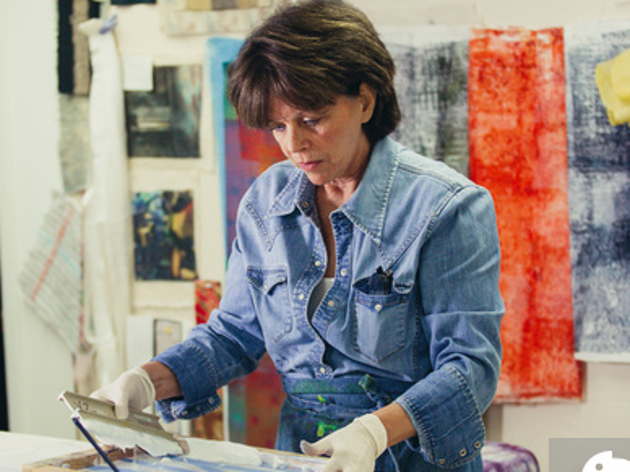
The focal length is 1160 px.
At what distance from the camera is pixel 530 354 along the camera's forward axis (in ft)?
10.5

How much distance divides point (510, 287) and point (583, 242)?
0.77ft

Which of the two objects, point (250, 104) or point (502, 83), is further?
point (502, 83)

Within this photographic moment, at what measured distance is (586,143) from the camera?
3.13m

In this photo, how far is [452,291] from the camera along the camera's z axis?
198 cm

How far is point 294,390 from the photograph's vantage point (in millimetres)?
2134

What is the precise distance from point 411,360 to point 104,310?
1.97m

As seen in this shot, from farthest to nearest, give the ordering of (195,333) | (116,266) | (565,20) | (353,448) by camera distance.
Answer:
1. (116,266)
2. (565,20)
3. (195,333)
4. (353,448)

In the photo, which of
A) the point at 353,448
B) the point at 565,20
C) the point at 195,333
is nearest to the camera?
the point at 353,448

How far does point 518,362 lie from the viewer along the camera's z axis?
127 inches

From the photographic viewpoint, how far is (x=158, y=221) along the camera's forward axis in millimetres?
3749

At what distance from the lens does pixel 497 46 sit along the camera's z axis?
3.23m

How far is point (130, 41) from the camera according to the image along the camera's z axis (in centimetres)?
376

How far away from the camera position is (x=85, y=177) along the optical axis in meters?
3.84

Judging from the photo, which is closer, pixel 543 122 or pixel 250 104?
pixel 250 104

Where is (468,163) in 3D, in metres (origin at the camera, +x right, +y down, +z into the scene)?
(0.43, -0.20, 3.26)

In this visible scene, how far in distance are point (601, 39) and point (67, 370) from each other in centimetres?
204

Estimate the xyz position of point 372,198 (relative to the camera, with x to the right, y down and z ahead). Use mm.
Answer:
(102, -66, 2069)

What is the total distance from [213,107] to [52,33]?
2.24 ft

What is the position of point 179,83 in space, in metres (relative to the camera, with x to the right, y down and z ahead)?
(-0.43, -0.48, 3.69)

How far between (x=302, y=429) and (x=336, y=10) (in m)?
0.76

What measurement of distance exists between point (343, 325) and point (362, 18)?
55 centimetres

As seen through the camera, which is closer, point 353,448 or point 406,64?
point 353,448
